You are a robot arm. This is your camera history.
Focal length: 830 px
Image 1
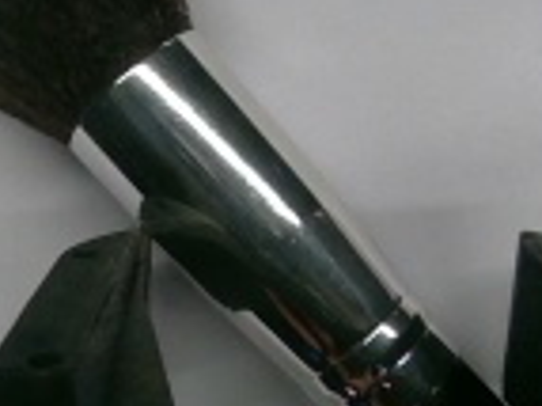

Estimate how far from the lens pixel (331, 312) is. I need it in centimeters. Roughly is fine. 9
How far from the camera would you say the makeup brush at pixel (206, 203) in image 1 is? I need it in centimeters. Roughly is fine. 9
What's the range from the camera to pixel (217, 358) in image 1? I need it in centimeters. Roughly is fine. 11
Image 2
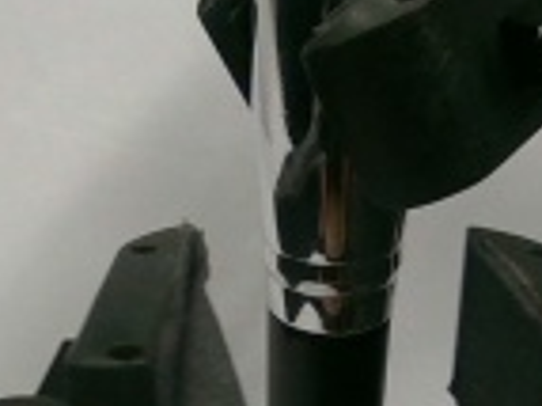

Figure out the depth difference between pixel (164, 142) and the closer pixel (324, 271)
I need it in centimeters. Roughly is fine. 17
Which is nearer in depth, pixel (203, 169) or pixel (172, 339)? pixel (172, 339)
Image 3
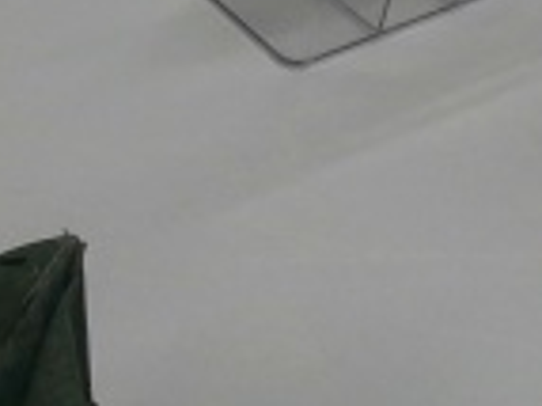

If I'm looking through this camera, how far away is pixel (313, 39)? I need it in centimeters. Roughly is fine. 30
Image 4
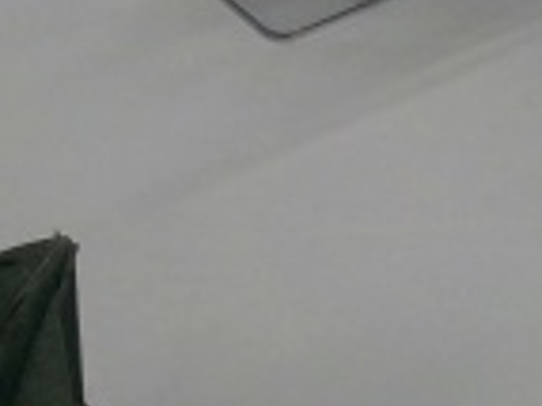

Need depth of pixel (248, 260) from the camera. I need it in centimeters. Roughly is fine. 22
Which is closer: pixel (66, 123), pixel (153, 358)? pixel (153, 358)
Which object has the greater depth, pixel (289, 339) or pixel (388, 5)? pixel (388, 5)
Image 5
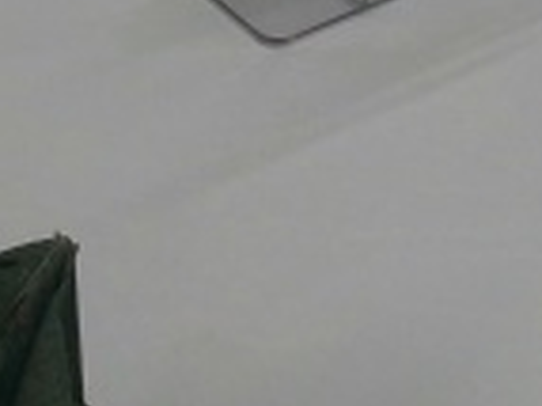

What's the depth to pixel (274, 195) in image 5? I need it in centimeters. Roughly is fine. 24
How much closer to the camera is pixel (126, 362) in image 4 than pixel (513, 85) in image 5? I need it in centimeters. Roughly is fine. 9
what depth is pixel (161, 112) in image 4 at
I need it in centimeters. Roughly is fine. 26
